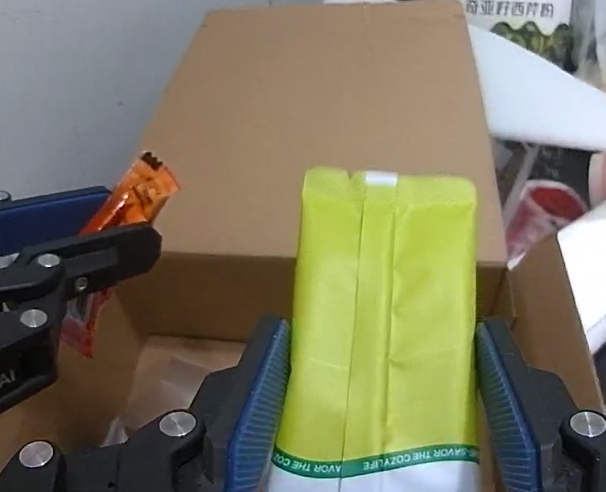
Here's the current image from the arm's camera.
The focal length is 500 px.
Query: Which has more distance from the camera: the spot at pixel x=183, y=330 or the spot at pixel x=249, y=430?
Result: spot at pixel x=183, y=330
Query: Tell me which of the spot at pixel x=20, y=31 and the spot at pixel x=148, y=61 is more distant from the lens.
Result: spot at pixel x=148, y=61
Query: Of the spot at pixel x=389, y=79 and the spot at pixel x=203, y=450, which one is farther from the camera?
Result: spot at pixel x=389, y=79
